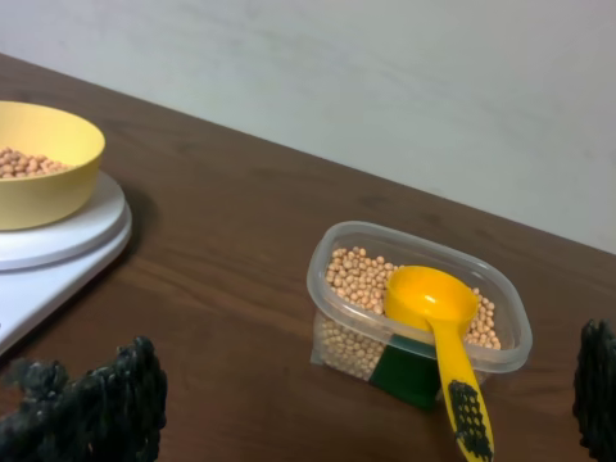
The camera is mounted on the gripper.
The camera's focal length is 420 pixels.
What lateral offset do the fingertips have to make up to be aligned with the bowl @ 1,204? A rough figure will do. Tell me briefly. My estimate is 0.21 metres left.
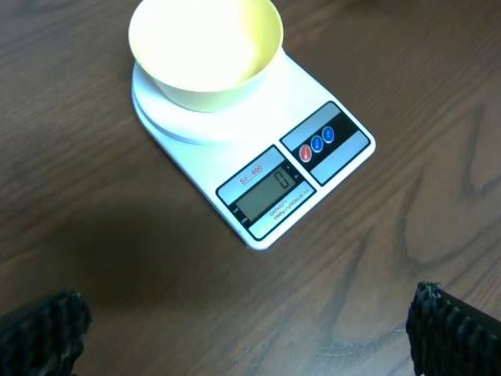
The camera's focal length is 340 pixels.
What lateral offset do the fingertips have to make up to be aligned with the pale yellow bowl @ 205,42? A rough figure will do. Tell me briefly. My estimate is 0.04 metres left.
